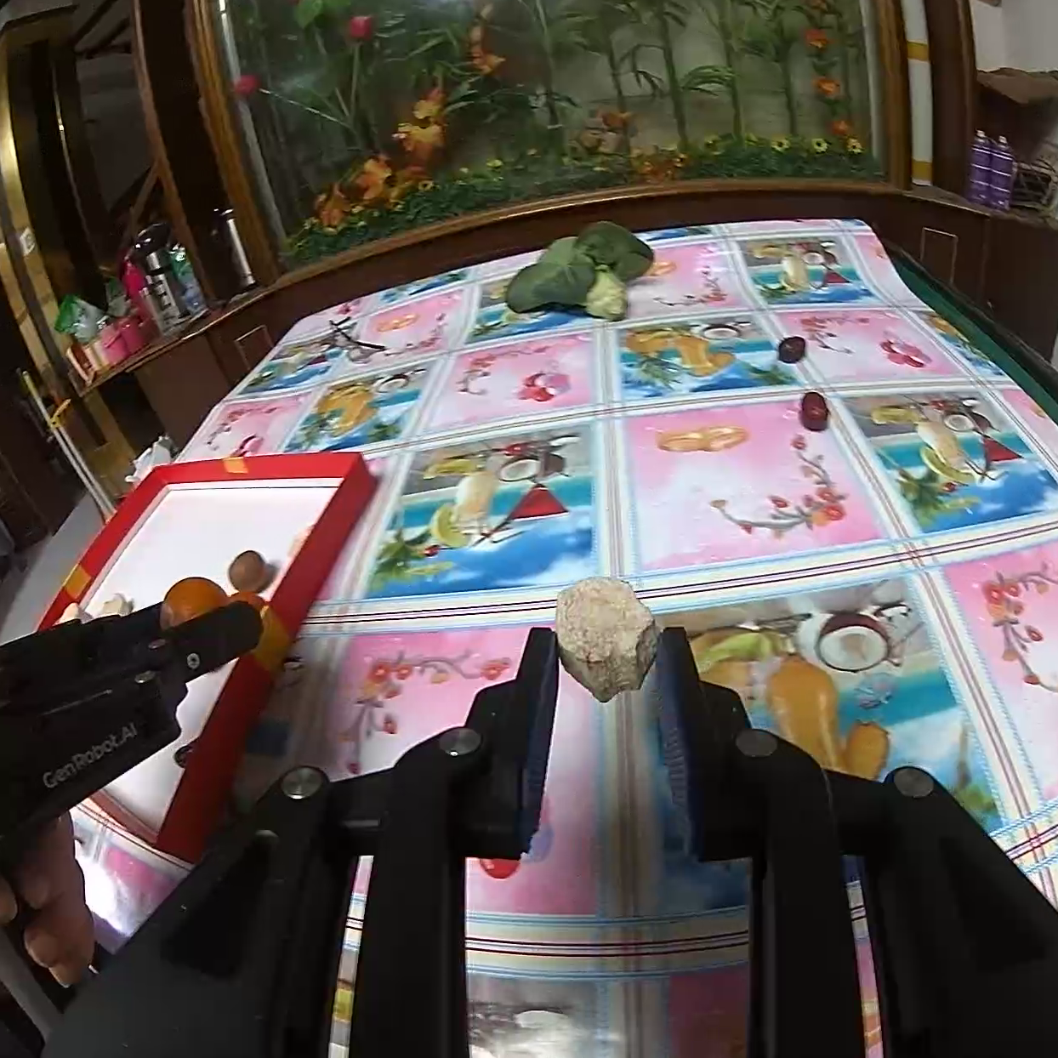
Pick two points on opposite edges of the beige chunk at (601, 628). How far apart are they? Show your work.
Real size ≈ 2.9 cm
Endpoints: (578, 581), (633, 691)
Size in pixels = √((633 − 578)² + (691 − 581)²) = 123 px
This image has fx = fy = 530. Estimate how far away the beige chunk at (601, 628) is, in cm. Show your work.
Distance = focal length × real size ÷ size in pixels = 530 × 2.9 ÷ 123 = 12.5 cm
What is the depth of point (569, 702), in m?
0.190
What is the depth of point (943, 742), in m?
0.147
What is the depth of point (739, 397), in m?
0.322
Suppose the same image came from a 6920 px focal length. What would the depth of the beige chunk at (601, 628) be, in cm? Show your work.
Distance = focal length × real size ÷ size in pixels = 6920 × 2.9 ÷ 123 = 163.2 cm
